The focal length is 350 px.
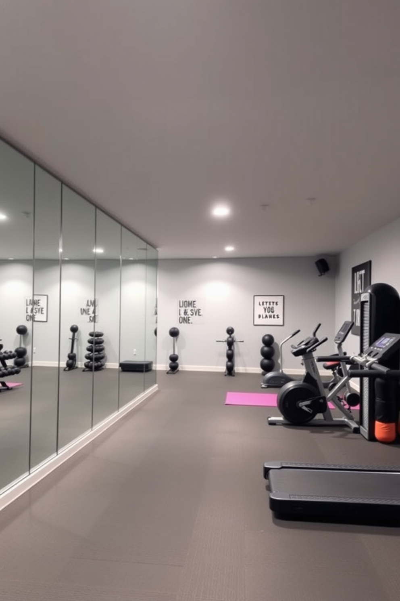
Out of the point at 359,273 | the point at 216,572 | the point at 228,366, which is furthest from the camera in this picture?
the point at 228,366

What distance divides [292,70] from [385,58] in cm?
42

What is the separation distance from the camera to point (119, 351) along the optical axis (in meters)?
4.63

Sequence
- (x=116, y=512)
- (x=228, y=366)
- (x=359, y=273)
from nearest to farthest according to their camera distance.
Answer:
(x=116, y=512)
(x=359, y=273)
(x=228, y=366)

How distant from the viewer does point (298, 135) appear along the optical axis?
2.37 meters

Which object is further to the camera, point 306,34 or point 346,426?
point 346,426

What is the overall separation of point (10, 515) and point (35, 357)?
1145 mm

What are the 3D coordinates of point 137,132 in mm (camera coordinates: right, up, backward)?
(-412, 1110, -2318)

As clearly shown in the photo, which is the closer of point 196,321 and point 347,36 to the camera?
point 347,36

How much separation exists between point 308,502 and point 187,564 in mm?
859

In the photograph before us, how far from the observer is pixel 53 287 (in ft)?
10.5

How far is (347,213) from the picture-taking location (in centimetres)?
423

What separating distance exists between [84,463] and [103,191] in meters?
2.54

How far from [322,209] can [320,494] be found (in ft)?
9.81

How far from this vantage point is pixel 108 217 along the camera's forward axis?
14.0 ft

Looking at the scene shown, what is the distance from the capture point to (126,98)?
196 centimetres

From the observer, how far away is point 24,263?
276 centimetres

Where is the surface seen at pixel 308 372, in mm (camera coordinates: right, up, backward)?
(1311, -863, -4230)

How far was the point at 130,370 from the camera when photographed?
496 centimetres

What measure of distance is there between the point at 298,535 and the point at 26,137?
310cm

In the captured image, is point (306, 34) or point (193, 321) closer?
point (306, 34)

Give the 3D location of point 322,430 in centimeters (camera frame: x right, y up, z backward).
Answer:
(143, -151, -409)

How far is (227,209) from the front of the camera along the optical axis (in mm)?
4023
